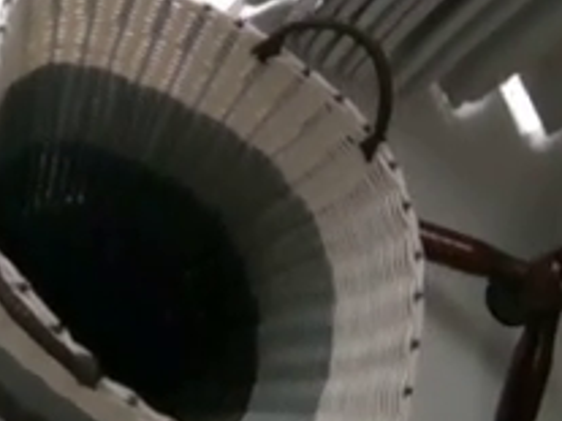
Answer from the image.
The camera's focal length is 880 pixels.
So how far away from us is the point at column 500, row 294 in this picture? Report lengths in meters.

1.298

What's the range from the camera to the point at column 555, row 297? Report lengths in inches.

48.0

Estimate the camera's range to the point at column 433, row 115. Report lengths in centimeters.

155.8

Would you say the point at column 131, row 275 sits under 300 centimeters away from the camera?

yes

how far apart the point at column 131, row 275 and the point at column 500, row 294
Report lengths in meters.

0.532

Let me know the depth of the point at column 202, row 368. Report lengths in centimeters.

109.9

